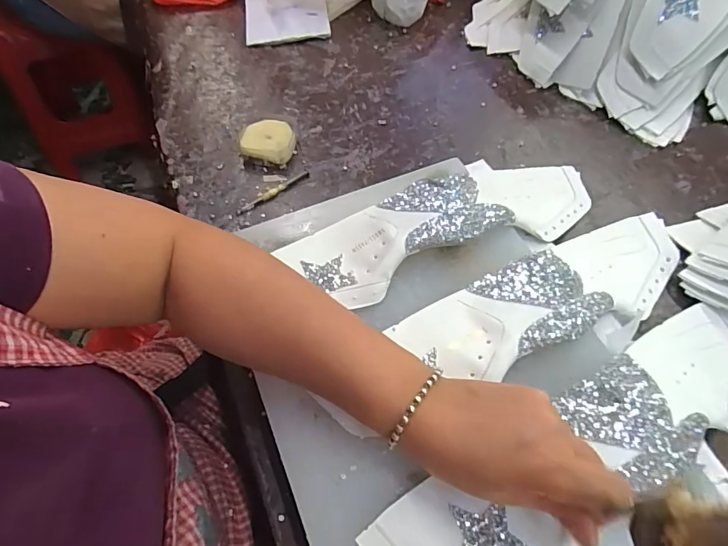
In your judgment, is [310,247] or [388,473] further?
[310,247]

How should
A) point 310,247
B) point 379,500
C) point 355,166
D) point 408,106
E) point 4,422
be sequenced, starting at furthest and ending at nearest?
point 408,106 > point 355,166 > point 310,247 > point 379,500 > point 4,422

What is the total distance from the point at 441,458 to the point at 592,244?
11.77 inches

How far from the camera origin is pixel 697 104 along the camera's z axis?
1.956 feet

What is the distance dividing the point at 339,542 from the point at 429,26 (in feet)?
2.286

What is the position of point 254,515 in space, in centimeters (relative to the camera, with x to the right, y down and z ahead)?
(-11.5, 25.2, 46.0)

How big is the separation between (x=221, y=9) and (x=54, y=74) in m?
0.833

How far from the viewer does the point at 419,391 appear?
28.5cm

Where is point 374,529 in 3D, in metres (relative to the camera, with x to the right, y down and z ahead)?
(0.006, 0.169, 0.296)

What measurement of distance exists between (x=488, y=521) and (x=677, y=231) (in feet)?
1.237

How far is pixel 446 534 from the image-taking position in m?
0.298

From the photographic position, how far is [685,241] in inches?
19.25

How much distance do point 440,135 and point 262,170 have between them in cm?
22.4

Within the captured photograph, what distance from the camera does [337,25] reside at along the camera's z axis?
0.711 metres

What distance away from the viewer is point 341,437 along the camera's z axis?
33.0 centimetres

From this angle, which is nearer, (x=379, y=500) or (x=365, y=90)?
(x=379, y=500)

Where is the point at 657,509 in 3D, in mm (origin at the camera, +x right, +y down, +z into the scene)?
(132, 107, 215)

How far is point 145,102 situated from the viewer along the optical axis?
1.486 m

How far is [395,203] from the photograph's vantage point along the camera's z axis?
1.388 feet

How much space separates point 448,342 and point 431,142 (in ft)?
0.963

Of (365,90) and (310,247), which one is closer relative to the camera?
(310,247)

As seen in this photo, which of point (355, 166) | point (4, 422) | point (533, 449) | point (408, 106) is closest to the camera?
point (4, 422)

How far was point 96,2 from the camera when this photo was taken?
103.3 centimetres
